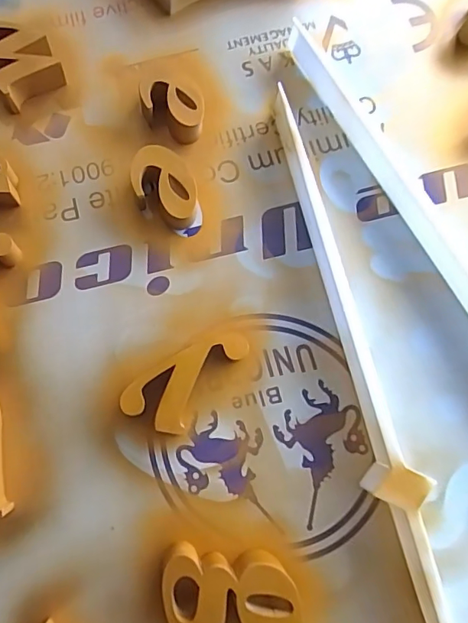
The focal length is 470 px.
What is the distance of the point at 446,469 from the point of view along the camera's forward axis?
21.46 inches

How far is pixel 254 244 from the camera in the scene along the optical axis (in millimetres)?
552

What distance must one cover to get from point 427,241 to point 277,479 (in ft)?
1.030

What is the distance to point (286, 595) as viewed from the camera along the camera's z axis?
0.467 meters

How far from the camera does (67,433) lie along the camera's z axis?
495mm

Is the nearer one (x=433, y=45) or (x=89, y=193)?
(x=89, y=193)

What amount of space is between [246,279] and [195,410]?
0.155m

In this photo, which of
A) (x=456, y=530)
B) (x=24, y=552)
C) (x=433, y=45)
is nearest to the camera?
(x=24, y=552)

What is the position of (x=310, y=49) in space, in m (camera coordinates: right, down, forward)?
(0.089, -0.328, 0.592)

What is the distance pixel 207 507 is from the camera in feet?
1.644

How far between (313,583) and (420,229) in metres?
0.391

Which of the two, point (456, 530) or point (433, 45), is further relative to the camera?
point (433, 45)

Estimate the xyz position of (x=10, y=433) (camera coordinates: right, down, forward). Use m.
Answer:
(-0.244, 0.131, 0.485)

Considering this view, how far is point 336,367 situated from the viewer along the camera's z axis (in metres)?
0.542

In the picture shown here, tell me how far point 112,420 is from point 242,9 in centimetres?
54.4

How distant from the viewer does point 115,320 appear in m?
0.518

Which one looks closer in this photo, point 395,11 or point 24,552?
point 24,552

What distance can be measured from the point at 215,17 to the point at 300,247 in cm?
33.3

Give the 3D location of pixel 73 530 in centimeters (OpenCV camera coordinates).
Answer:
(-16.8, 22.1, 48.1)

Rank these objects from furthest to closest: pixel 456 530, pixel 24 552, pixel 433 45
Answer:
pixel 433 45 > pixel 456 530 > pixel 24 552

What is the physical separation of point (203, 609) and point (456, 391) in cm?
33.3

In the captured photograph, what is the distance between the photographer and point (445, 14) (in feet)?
2.102

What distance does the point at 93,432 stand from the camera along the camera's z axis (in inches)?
19.61
